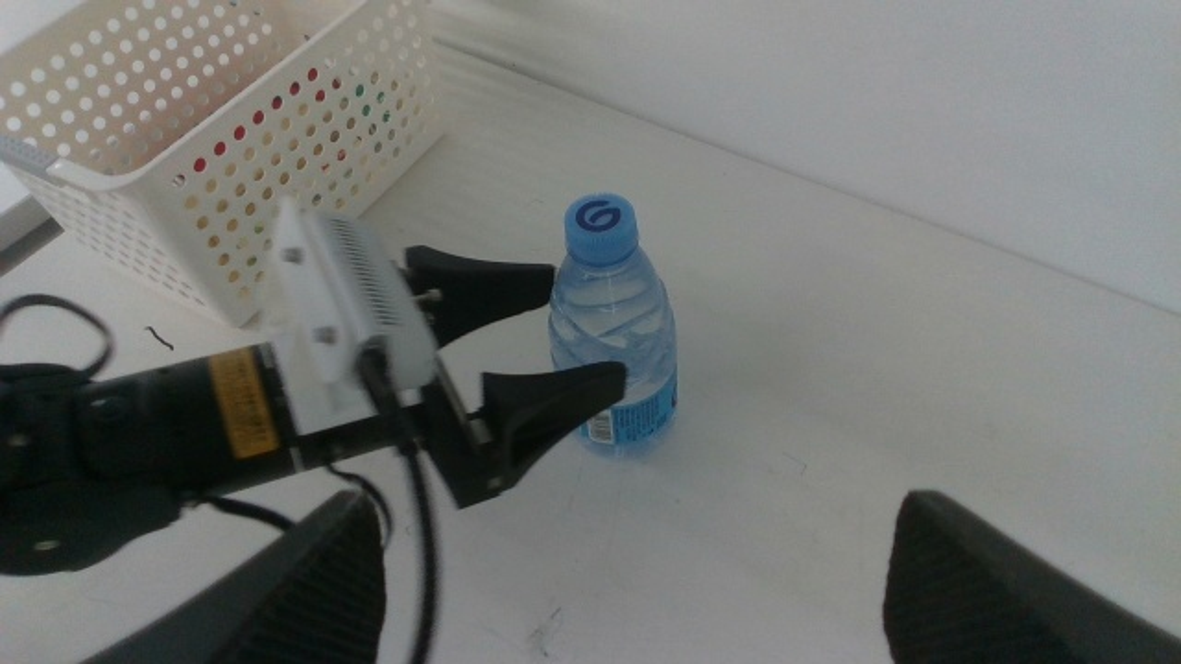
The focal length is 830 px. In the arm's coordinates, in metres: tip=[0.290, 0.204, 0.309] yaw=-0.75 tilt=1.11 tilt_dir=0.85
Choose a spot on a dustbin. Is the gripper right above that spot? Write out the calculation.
Dustbin: pixel (222, 148)
Spot straight below the gripper: below the image
Offset right in the image ≈ -0.228 m
Offset up in the image ≈ 0.347 m
Image right, in the arm's axes = (cos(yaw), sin(yaw)) = (cos(-0.75), sin(-0.75)) = (0.732, -0.682)
Image up, in the arm's axes = (-sin(yaw), cos(yaw)) = (0.682, 0.732)
Move = offset right * image right + offset up * image up = -0.228 * (0.732, -0.682) + 0.347 * (0.682, 0.732) = (0.070, 0.409) m
Target = tip + move = (0.290, 0.204) + (0.070, 0.409) = (0.360, 0.613) m
Length of the move = sqrt(0.070^2 + 0.409^2) = 0.415 m
Lined up (within 0.02 m)? 0.415 >= 0.02, so no
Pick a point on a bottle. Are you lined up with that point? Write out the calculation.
Bottle: pixel (615, 332)
Spot straight below the gripper: below the image
Offset right in the image ≈ -0.005 m
Offset up in the image ≈ 0.207 m
Image right, in the arm's axes = (cos(yaw), sin(yaw)) = (cos(-0.75), sin(-0.75)) = (0.732, -0.682)
Image up, in the arm's axes = (-sin(yaw), cos(yaw)) = (0.682, 0.732)
Move = offset right * image right + offset up * image up = -0.005 * (0.732, -0.682) + 0.207 * (0.682, 0.732) = (0.138, 0.155) m
Target = tip + move = (0.290, 0.204) + (0.138, 0.155) = (0.428, 0.359) m
Length of the move = sqrt(0.138^2 + 0.155^2) = 0.208 m
Lined up (within 0.02 m)? 0.208 >= 0.02, so no
